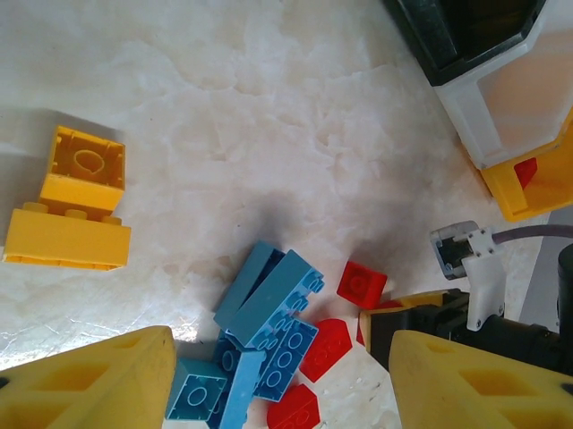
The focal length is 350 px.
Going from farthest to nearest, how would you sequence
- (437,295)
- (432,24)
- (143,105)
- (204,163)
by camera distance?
1. (437,295)
2. (432,24)
3. (204,163)
4. (143,105)

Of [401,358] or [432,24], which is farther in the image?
[432,24]

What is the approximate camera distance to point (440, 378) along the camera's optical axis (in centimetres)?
6.7

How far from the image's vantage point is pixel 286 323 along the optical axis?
22.8 cm

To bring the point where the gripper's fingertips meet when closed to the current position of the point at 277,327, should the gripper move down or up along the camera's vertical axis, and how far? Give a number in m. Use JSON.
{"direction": "down", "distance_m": 0.034}

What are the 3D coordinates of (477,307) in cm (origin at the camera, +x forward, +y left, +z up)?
(25.4, -14.4, -6.6)

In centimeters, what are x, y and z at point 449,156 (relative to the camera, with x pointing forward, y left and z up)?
(37.3, -18.0, 6.5)

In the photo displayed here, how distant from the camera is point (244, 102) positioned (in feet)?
0.733

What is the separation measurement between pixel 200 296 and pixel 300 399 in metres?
0.135

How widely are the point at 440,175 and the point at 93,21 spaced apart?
334 mm

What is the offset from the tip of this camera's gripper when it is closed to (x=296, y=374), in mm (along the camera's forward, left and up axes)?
(216, -13, -105)

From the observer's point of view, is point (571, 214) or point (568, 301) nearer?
point (568, 301)

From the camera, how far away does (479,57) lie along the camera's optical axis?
26.6 centimetres

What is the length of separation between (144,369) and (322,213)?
221 millimetres

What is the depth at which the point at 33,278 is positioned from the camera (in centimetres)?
17.8

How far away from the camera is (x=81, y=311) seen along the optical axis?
0.195 meters

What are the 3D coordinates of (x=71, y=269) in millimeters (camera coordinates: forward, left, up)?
(187, 112, -28)

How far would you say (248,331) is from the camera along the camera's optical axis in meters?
0.214

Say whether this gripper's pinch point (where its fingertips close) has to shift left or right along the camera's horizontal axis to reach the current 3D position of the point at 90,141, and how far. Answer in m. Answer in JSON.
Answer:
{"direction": "left", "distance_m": 0.093}

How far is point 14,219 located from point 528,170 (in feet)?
1.631

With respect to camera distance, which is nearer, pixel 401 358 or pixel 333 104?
pixel 401 358

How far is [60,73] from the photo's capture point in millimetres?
165

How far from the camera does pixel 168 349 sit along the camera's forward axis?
90 millimetres

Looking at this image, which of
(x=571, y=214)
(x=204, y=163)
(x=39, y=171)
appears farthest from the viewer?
(x=571, y=214)

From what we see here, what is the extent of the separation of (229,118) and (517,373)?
0.194 meters

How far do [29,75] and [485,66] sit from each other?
0.982ft

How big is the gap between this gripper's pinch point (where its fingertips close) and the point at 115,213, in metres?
0.141
